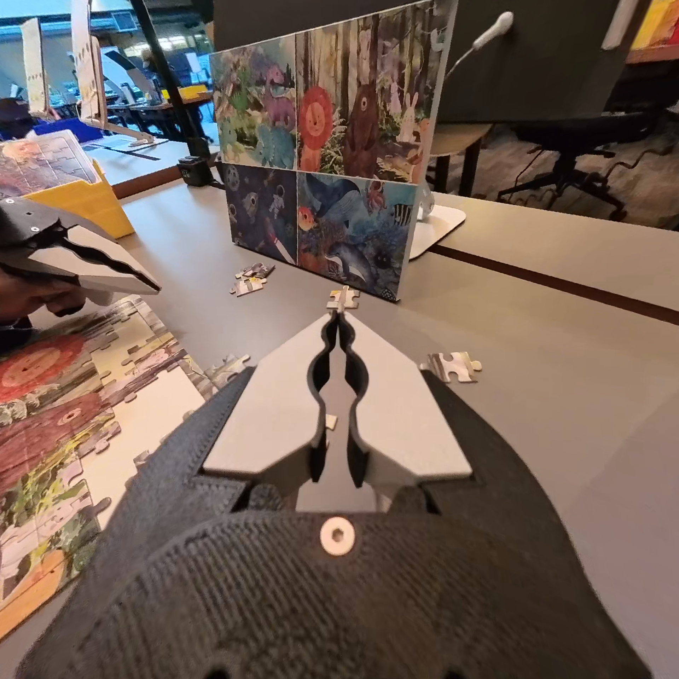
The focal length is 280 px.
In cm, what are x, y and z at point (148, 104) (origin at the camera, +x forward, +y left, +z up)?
(359.3, 240.7, 296.0)

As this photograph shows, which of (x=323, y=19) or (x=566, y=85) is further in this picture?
(x=323, y=19)

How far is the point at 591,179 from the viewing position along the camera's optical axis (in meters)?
1.644

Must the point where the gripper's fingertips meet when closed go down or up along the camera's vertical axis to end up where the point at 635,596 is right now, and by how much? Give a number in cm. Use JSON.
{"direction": "down", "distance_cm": 13.6}

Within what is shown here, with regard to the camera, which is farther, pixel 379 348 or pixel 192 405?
pixel 192 405

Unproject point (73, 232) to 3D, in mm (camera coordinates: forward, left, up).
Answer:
(293, 273, 110)

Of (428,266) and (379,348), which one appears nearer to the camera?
(379,348)

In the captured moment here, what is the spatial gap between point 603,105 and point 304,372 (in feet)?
0.855

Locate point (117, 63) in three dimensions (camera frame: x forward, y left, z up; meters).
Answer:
(3.555, 2.770, 3.449)

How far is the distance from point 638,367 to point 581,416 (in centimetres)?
7.0

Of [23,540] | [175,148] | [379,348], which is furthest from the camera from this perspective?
[175,148]

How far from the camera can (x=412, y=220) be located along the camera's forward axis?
26.1cm

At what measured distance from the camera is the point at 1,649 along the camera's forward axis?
15.0cm

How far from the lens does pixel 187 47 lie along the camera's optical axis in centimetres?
445.0

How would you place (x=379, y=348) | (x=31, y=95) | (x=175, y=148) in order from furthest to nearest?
(x=31, y=95) → (x=175, y=148) → (x=379, y=348)

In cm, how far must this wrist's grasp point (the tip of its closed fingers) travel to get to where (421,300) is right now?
17.7

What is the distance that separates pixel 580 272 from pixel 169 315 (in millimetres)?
464

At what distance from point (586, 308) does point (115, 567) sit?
351mm

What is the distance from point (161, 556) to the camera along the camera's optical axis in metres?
0.047

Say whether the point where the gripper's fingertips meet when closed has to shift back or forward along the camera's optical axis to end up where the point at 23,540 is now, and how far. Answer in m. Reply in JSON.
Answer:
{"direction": "forward", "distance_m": 0.034}

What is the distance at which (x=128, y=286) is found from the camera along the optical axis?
0.294 m

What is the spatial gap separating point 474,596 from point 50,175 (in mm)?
858

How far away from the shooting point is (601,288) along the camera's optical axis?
281 millimetres

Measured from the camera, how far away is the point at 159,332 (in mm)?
322

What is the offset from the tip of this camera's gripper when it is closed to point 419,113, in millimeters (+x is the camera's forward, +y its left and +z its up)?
(70, -62, 162)

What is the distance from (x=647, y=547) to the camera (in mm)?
146

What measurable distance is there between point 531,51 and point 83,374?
0.467 meters
